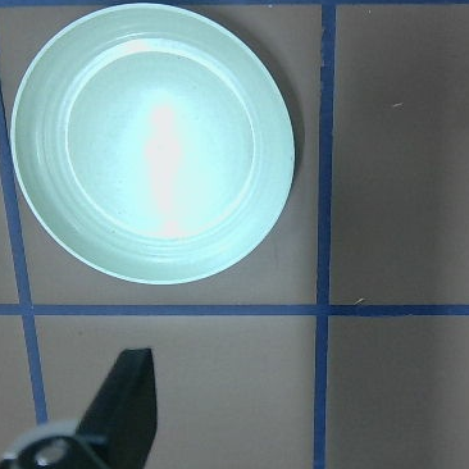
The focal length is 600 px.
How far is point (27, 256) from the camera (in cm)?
47.0
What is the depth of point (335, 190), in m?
0.452
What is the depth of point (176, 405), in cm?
51.2
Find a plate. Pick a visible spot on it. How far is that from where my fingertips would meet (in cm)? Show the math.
Where the fingertips would meet: pixel (334, 357), depth ≈ 15.9 cm
Plate: pixel (154, 146), depth ≈ 43.7 cm
Ahead = object depth - fingertip depth = 43.7 - 15.9 = 27.8 cm
Right of the fingertips ≈ -11.1 cm
Down from the fingertips ≈ -8.6 cm
Distance = √(ahead² + right² + down²) = √(27.8² + (-11.1)² + (-8.6)²) = 31.1 cm
